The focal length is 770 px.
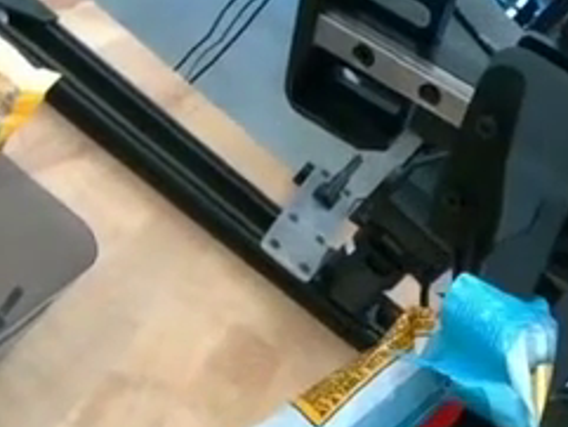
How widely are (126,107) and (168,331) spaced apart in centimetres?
22.4

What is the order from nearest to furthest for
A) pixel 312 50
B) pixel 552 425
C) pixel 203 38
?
pixel 552 425, pixel 312 50, pixel 203 38

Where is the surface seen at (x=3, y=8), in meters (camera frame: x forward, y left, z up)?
(0.650, 0.207, 0.153)

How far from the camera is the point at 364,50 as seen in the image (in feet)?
0.674

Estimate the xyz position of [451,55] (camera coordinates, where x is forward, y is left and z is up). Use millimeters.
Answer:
(201, -44, 41)

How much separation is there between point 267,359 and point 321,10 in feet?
1.313

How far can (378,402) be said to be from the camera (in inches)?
3.77

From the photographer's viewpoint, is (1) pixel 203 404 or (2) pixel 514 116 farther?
(1) pixel 203 404

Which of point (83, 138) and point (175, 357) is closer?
point (175, 357)

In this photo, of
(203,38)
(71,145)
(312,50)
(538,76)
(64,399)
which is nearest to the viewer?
(538,76)

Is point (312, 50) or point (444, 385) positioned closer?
point (444, 385)

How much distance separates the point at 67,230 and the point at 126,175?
0.206 metres

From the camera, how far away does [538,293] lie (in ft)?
0.482

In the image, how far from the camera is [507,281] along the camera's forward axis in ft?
0.471

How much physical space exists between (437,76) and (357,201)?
0.578 m

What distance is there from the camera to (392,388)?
0.316 ft

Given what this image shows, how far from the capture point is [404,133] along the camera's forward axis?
221 millimetres

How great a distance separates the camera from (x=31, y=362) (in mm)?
455

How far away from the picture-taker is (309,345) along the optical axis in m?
0.612

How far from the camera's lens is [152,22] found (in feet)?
9.157

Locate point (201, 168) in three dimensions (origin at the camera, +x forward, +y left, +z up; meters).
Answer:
(0.674, 0.065, 0.036)

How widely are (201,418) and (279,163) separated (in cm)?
34.4

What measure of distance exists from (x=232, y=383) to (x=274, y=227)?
0.167 metres
